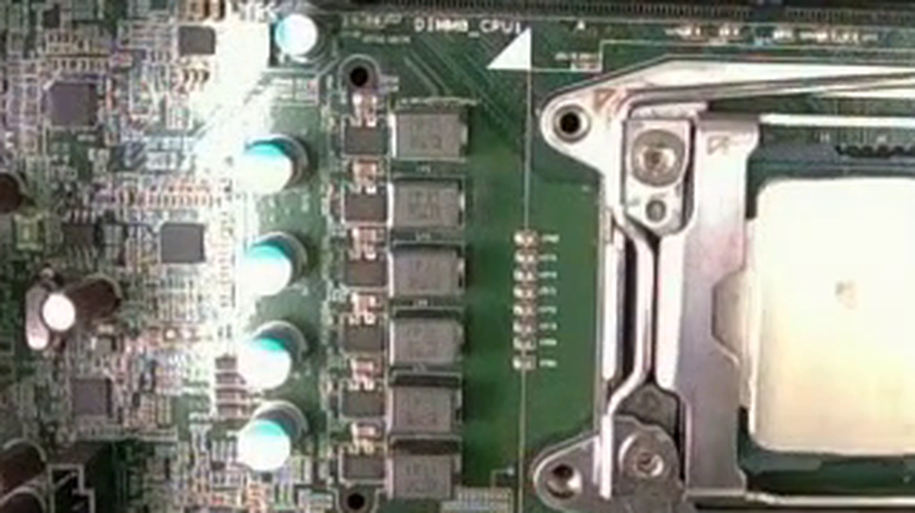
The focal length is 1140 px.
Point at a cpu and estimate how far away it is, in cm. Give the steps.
Position in the image: (876, 316)
Edge pixels: (874, 179), (874, 457)
Size in pixels = 457 - 179 = 278 px
Physical size ≈ 4.3 cm
Distance from the camera = focal length * physical size / size in pixels = 1140 * 4.3 / 278 = 17.6 cm
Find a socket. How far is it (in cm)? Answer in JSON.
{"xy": [655, 348], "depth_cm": 17.5}
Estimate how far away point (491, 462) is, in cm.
18.0
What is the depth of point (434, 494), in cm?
17.4
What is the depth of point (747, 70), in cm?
17.5
